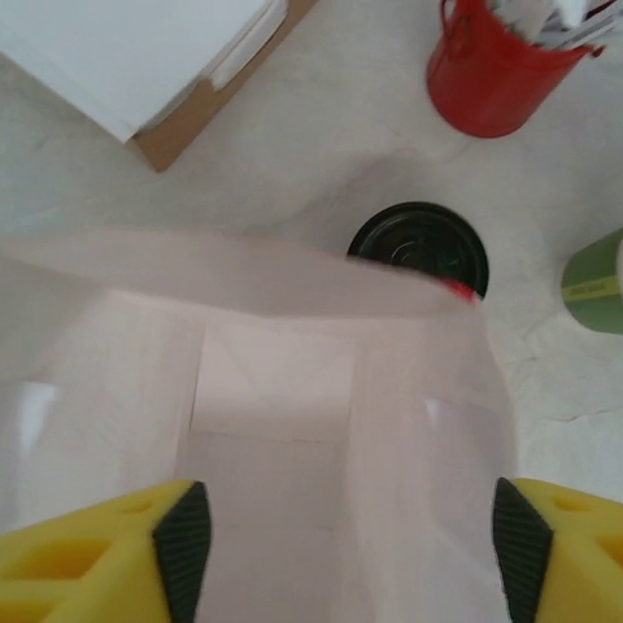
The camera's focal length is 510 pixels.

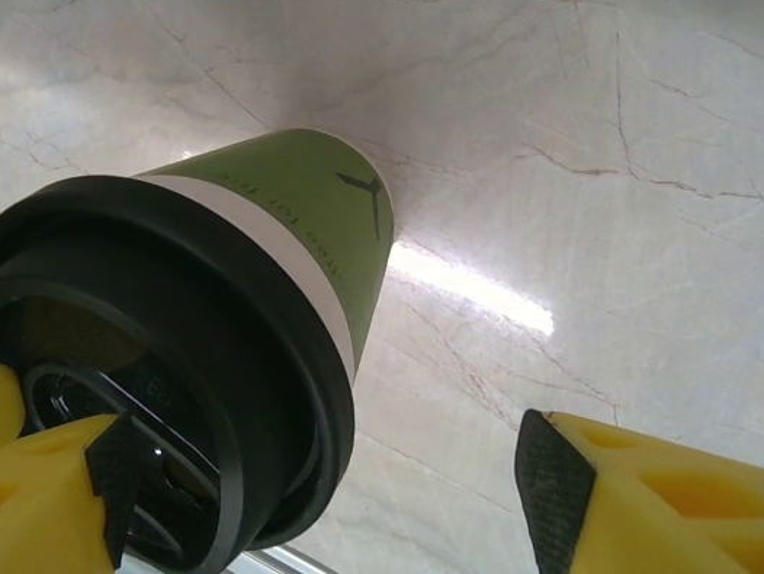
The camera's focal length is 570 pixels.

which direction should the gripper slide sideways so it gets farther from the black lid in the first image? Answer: Left.
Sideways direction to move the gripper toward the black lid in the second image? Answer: Left.
